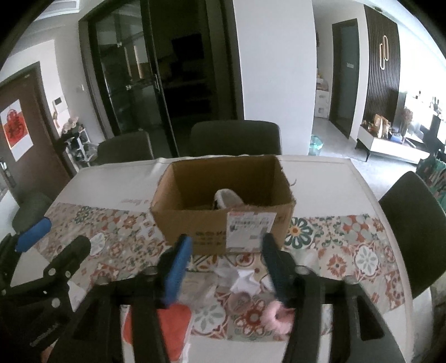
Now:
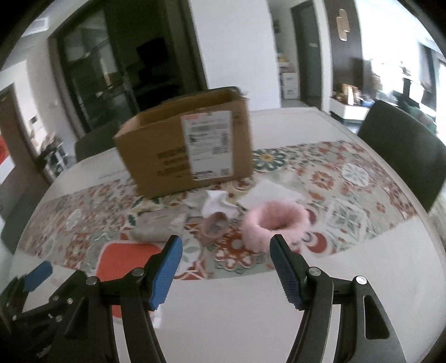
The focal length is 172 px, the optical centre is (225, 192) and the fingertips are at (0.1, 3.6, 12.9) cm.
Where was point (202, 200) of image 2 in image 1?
[231, 275]
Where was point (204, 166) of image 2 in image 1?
[238, 244]
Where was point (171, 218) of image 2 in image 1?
[202, 288]
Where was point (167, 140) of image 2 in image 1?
[208, 226]
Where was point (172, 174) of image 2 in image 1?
[206, 245]
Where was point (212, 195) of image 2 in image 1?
[241, 274]
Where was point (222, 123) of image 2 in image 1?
[265, 221]
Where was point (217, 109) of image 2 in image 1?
[263, 210]
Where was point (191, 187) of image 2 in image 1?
[221, 253]
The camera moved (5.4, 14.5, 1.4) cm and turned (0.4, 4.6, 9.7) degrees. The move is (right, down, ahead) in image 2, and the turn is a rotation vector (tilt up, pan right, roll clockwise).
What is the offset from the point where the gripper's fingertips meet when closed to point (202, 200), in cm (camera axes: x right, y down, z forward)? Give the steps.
Match in image 1: (231, 275)
Lens distortion: too large to triangulate
Estimated depth ≈ 28.8 cm
Right of the camera ≈ -3.9 cm
Down from the camera ≈ 1.5 cm
Offset = (right, down, depth) - fingertips = (-3.9, 1.5, 28.8) - (0.1, 3.6, 12.9) = (-4.0, -2.1, 15.9) cm
Between the fingers? no
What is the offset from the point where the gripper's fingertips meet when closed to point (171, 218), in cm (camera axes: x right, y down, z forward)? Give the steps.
Match in image 1: (202, 288)
Lens distortion: too large to triangulate
Estimated depth ≈ 26.2 cm
Right of the camera ≈ -8.7 cm
Down from the camera ≈ 4.2 cm
Offset = (right, down, depth) - fingertips = (-8.7, 4.2, 26.2) - (0.1, 3.6, 12.9) = (-8.8, 0.6, 13.3) cm
Between the fingers? no
